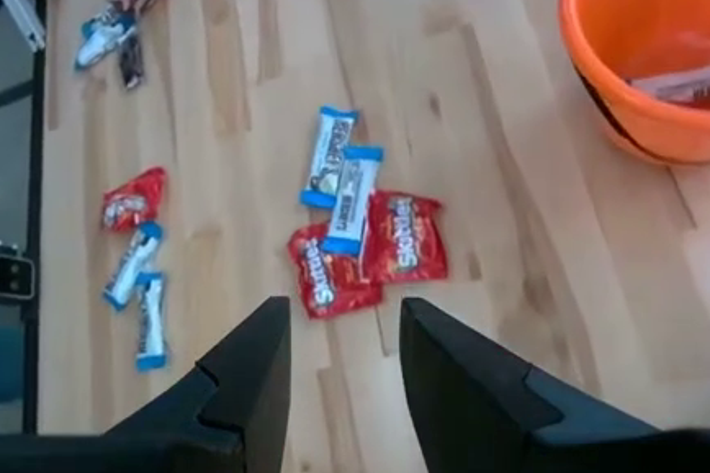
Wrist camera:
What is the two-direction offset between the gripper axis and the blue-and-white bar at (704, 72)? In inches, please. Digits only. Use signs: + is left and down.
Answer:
(-10.1, -1.3)
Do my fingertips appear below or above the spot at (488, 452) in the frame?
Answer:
above
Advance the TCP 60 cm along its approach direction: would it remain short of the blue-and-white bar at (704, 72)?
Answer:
no
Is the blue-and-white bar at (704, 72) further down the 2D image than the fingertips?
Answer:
no
